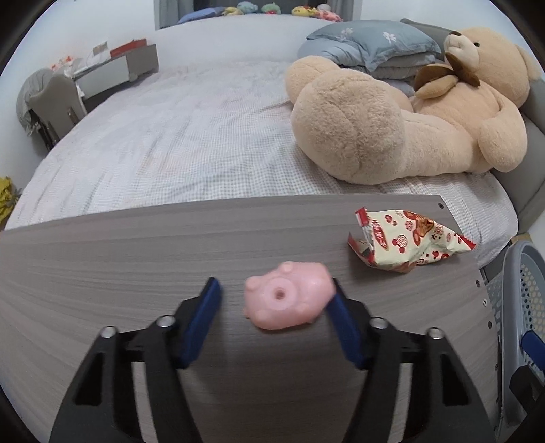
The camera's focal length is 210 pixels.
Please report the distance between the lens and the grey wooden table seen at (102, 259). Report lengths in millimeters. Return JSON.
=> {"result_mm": 130}
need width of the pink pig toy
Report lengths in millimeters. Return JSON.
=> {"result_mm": 47}
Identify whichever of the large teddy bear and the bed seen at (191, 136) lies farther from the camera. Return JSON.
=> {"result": "bed"}
